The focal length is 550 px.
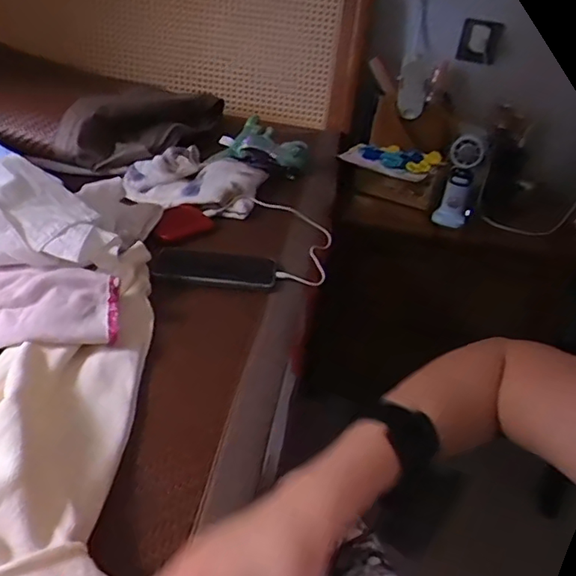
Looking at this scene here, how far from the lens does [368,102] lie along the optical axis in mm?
1212

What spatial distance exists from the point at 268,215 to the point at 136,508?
0.555m

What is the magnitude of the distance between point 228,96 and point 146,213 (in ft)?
1.901

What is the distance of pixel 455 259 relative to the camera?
1054 mm

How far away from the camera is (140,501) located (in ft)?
1.455

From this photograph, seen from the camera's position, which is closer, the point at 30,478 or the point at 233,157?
the point at 30,478

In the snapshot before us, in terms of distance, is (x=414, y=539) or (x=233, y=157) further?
(x=233, y=157)

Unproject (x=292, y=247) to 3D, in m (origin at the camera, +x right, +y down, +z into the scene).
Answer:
(0.008, -0.066, 0.917)

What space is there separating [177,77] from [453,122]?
26.16 inches

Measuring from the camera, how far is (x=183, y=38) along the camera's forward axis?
49.39 inches

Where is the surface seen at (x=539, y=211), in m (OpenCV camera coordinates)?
(0.551, -0.168, 1.210)

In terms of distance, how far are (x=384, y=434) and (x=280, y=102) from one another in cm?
103.3

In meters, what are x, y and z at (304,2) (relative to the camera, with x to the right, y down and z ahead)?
(0.034, -0.602, 1.167)

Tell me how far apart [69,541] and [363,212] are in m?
0.843

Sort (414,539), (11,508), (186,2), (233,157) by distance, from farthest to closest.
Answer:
(186,2) → (233,157) → (414,539) → (11,508)

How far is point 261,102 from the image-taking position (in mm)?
1271

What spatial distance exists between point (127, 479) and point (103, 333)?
16.4 centimetres

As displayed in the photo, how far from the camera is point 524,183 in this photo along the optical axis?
3.684 ft

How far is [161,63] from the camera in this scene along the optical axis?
1340 millimetres

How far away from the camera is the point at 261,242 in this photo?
0.910 m

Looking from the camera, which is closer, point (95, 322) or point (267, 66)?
point (95, 322)

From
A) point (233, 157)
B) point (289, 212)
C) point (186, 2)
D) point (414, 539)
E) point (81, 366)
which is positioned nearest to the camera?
point (414, 539)

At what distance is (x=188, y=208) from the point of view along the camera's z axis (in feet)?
2.885
